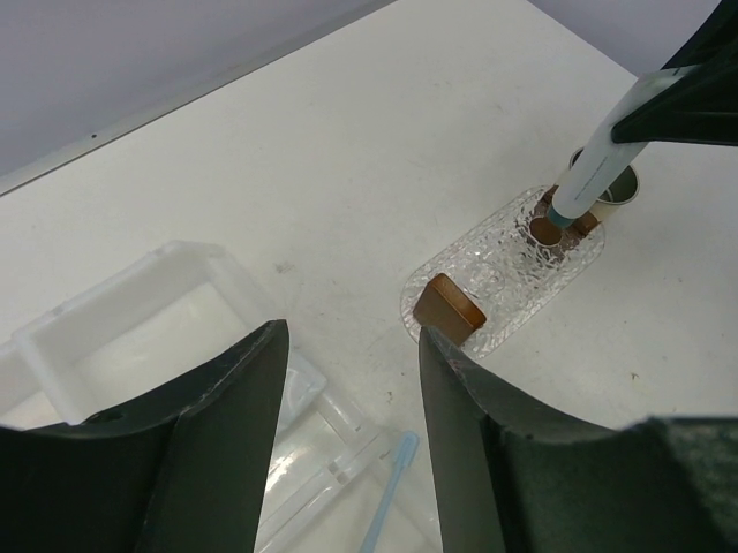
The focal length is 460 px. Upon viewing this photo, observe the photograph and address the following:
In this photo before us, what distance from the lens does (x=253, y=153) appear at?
0.546 metres

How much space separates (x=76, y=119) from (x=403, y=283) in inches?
16.86

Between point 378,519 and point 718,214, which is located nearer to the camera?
point 378,519

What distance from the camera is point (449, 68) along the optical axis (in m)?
0.650

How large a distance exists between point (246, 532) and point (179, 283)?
1.229ft

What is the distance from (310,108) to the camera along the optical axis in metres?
0.588

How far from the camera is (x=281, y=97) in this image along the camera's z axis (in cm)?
59.1

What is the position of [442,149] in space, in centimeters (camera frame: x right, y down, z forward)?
(9.7, -17.0, 58.2)

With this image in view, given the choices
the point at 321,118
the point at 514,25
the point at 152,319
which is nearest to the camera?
the point at 152,319

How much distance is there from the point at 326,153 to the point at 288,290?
0.623ft

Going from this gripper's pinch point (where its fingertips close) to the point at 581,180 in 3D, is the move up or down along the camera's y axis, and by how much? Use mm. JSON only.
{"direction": "up", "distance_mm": 98}

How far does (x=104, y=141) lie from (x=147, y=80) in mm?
93

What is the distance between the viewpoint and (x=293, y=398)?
384 millimetres

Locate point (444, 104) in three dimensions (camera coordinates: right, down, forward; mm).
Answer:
(107, -243, 618)

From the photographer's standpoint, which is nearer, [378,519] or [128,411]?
[128,411]

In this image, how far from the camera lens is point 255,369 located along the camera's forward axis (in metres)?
0.111

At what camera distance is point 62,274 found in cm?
45.4

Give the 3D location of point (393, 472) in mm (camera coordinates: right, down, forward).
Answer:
(22, 156, 367)

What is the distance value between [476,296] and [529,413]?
0.425m

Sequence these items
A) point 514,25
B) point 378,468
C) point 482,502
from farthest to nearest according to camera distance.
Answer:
point 514,25 > point 378,468 > point 482,502

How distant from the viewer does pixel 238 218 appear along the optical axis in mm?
505

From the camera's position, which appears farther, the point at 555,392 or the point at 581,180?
the point at 555,392

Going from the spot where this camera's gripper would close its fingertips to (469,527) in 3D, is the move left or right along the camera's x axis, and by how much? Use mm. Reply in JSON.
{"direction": "right", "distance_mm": 23}

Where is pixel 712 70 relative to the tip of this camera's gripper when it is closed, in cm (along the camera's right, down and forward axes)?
(20.7, -14.0, 11.3)

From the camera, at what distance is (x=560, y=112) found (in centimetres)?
63.7

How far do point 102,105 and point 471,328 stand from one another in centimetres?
49.9

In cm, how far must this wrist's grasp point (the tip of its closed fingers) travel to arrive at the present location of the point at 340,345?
31.0
